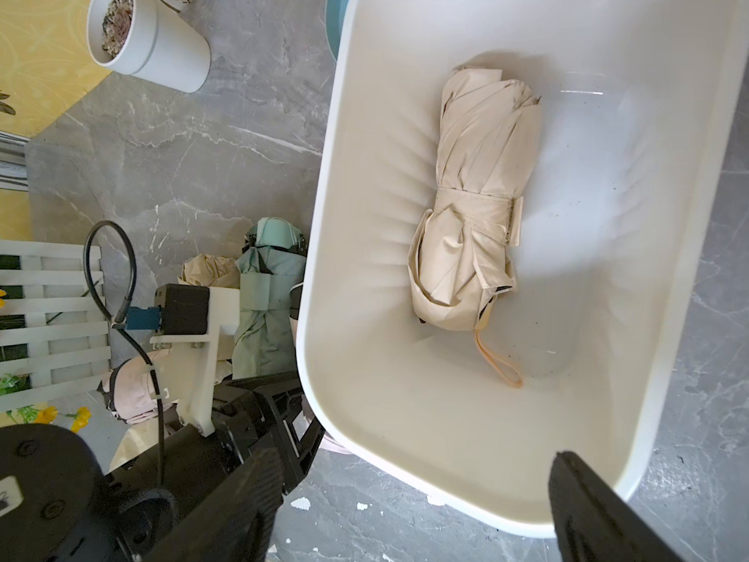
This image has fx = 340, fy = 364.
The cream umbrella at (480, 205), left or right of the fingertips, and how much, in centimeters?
right: 4.8 cm

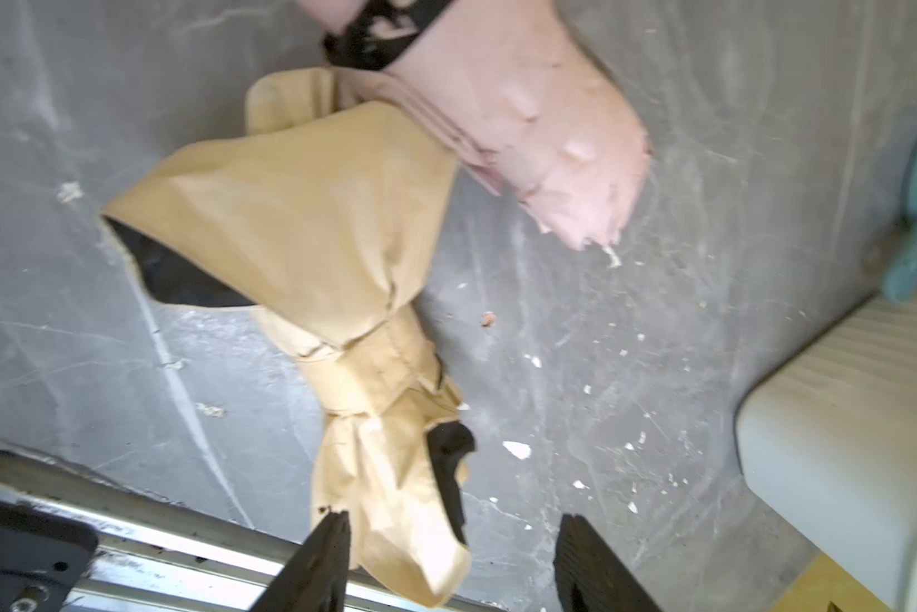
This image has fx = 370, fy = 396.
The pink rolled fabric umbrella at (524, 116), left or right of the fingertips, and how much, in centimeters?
right: 3.2 cm

